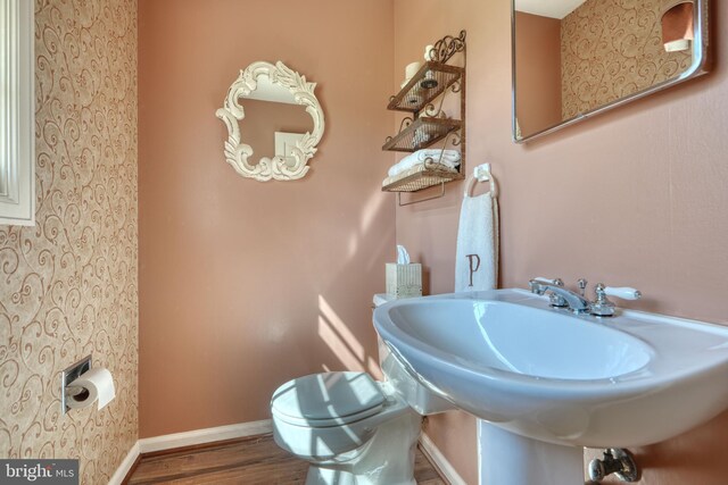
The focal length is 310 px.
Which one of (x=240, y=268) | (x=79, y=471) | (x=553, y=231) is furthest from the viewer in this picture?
(x=240, y=268)

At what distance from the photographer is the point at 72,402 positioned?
1009mm

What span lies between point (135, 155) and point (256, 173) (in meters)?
0.57

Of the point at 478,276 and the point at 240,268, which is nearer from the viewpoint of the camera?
the point at 478,276

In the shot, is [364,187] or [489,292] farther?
[364,187]

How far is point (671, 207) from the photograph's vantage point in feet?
1.99

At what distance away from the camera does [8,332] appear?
2.56 ft

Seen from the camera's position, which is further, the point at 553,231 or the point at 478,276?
the point at 478,276

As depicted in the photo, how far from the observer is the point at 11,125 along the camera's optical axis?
2.54ft

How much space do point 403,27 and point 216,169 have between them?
1351 millimetres

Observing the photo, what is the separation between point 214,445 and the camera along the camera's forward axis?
166 centimetres

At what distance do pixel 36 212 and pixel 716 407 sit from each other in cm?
149

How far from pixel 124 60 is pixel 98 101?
373mm

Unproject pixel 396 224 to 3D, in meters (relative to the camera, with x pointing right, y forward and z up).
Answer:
(0.20, 1.96, 0.11)

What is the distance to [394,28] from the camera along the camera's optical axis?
1.96 metres

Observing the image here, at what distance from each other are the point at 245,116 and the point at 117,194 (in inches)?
28.6

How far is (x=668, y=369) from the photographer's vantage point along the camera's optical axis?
38 centimetres

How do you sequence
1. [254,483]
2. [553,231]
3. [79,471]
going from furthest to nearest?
[254,483] > [79,471] > [553,231]

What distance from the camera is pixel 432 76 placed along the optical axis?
4.41 feet

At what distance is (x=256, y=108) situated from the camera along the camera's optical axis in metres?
1.73

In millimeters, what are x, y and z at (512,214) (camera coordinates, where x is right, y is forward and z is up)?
(487, 1030, 93)

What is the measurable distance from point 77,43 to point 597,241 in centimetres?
172

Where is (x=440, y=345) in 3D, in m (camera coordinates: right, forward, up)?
(0.19, 0.79, -0.26)
